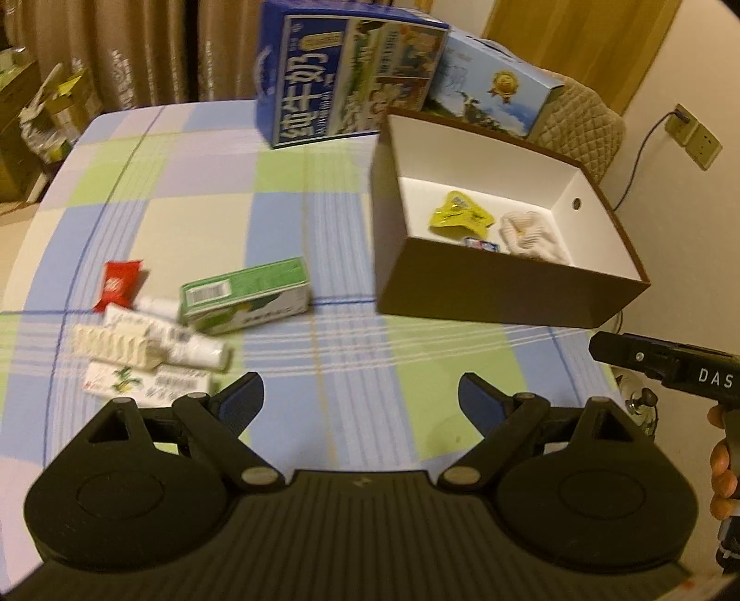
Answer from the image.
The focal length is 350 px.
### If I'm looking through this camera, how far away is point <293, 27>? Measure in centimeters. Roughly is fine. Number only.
33

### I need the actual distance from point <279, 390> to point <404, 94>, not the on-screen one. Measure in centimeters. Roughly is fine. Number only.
51

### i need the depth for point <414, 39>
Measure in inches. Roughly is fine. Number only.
17

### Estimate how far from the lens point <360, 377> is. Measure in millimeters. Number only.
327

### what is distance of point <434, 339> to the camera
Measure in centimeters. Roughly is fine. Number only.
37

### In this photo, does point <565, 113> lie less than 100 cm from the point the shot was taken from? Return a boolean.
True

